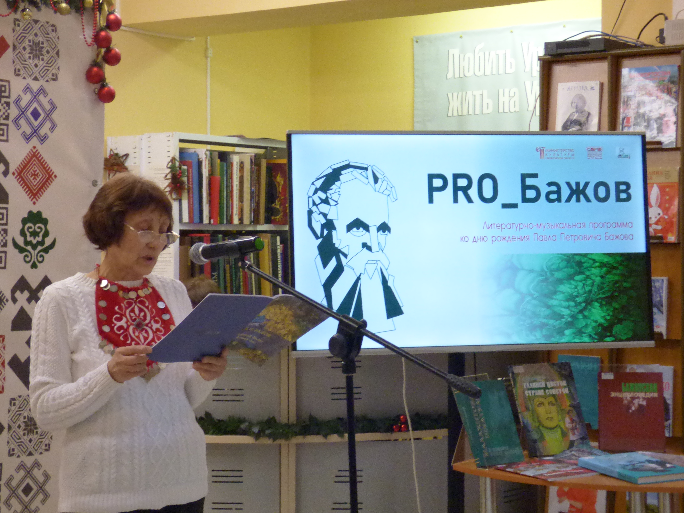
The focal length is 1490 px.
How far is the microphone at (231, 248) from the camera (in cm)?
344.0
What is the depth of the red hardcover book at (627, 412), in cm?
482.7
